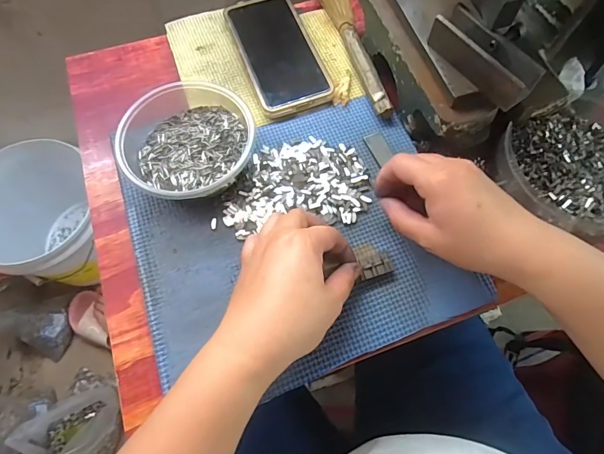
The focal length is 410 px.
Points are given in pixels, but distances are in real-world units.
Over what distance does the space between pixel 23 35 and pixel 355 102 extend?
555 millimetres

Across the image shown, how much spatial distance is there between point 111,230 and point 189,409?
0.695 feet

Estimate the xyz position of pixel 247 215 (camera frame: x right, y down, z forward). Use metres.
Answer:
(-0.048, -0.011, 0.360)

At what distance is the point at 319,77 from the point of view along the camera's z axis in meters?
0.41

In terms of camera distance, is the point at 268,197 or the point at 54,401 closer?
the point at 268,197

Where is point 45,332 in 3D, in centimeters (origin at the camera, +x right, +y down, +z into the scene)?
(-55.2, 22.7, 90.9)

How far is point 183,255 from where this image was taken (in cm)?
35.4

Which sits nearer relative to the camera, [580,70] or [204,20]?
[580,70]

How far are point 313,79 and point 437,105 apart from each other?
5.53 inches

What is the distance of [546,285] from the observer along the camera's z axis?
278mm

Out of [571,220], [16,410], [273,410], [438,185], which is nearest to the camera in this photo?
[438,185]

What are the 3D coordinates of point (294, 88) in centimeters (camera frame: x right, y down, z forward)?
(-0.8, -14.1, 40.9)

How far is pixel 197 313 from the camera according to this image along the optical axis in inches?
13.34

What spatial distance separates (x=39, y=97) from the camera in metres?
0.75

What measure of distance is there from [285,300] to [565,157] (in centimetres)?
29.3

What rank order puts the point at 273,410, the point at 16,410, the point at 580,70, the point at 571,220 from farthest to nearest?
the point at 16,410, the point at 273,410, the point at 580,70, the point at 571,220

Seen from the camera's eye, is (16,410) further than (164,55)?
Yes

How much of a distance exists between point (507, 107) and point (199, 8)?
0.51 m

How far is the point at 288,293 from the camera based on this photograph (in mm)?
251

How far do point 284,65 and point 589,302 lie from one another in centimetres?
34.4

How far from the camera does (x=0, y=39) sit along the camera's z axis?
24.76 inches

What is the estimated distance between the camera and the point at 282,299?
9.78 inches

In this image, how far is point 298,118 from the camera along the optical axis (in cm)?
40.8
